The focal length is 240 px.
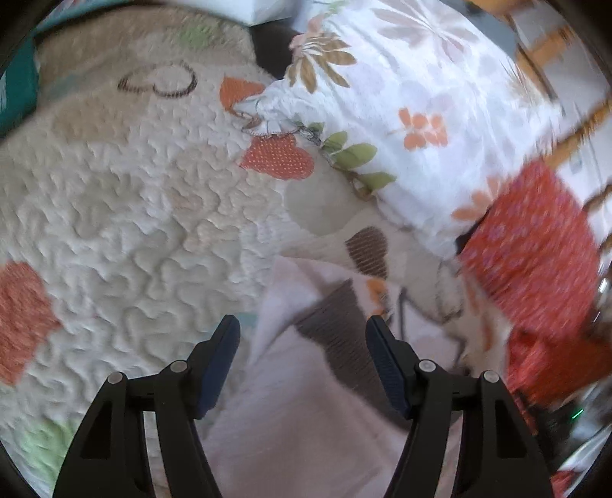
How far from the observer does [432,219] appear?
32.3 centimetres

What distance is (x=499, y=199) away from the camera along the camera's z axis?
0.331 meters

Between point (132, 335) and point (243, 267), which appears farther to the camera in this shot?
point (243, 267)

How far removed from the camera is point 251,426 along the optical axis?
142 mm

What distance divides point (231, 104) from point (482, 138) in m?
0.342

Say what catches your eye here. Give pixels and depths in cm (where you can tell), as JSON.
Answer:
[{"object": "red flowered pillow", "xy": [536, 245]}, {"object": "small pale pink garment", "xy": [301, 421]}, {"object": "quilted heart-print bedspread", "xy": [134, 214], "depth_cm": 15.0}, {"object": "white floral pillow", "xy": [402, 107], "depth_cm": 24.1}]

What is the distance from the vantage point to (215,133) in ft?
0.720

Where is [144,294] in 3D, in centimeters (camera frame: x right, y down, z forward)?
(-11.4, 2.7, 14.0)

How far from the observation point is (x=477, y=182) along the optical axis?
0.262m

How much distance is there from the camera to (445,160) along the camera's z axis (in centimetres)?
25.9

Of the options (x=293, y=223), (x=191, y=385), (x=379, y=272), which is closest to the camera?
(x=191, y=385)

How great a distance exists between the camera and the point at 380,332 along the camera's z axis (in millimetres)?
98

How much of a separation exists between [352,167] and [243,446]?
0.324 m

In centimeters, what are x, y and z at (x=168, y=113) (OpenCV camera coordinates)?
(-14.8, -15.8, 19.3)

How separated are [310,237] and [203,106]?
204 mm

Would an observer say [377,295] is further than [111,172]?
Yes

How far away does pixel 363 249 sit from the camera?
0.275m

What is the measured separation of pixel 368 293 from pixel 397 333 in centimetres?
6.4
